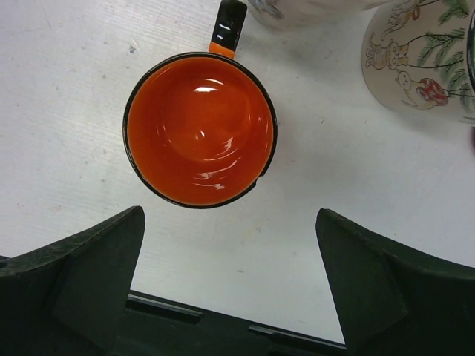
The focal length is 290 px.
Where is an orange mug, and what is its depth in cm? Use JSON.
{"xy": [200, 122], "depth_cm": 23.9}
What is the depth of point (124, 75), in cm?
23.2
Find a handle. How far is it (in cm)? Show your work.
Pixel: (231, 14)
Edge pixels: (215, 24), (240, 31)
Apparent size = sqrt((240 - 215)**2 + (31 - 24)**2) = 26 px
Actual size ~ 1.4 cm
Depth = focal length * actual size / apparent size = 290 * 1.4 / 26 = 15.6 cm
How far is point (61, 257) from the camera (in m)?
0.080
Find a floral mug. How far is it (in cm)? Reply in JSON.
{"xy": [418, 44], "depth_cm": 16.6}
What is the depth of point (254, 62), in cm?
23.4
